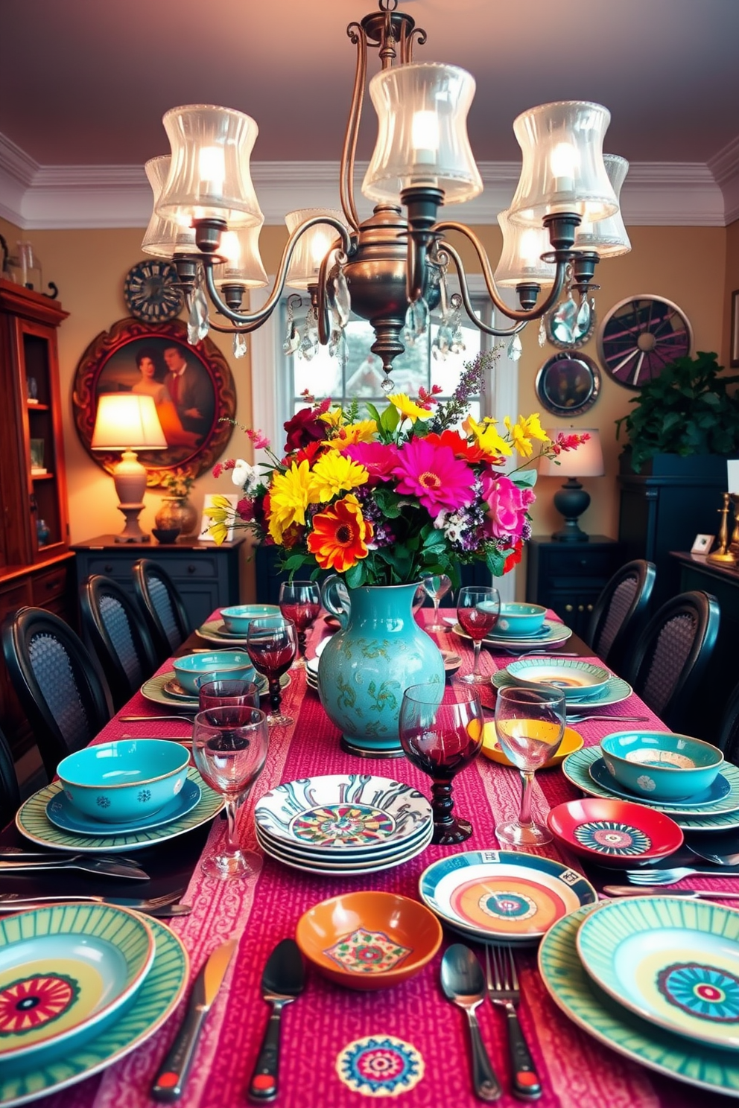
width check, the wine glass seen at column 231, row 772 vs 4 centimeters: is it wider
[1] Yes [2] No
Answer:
[1]
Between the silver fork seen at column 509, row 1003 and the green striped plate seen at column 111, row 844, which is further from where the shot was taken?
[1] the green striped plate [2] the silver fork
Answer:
[1]
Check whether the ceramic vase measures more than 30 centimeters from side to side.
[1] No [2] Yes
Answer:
[1]
